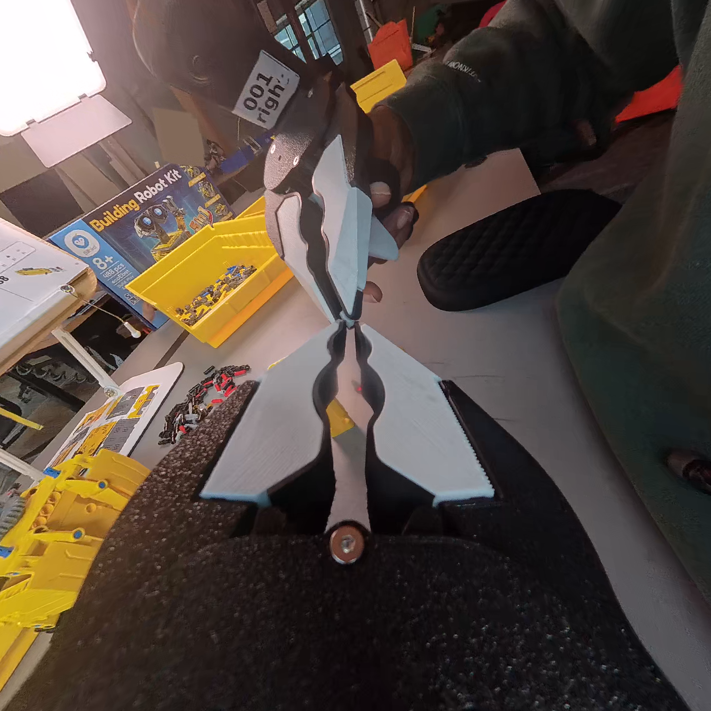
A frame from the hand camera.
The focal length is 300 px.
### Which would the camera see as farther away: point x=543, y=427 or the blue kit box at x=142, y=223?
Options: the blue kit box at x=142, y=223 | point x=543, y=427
the blue kit box at x=142, y=223

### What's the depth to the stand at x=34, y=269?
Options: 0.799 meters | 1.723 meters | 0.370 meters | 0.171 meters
0.370 meters

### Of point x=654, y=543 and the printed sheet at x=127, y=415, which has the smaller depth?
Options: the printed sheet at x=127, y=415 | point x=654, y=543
point x=654, y=543

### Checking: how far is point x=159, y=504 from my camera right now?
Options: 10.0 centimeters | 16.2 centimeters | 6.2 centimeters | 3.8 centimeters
6.2 centimeters

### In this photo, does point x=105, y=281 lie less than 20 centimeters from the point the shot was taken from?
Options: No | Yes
No

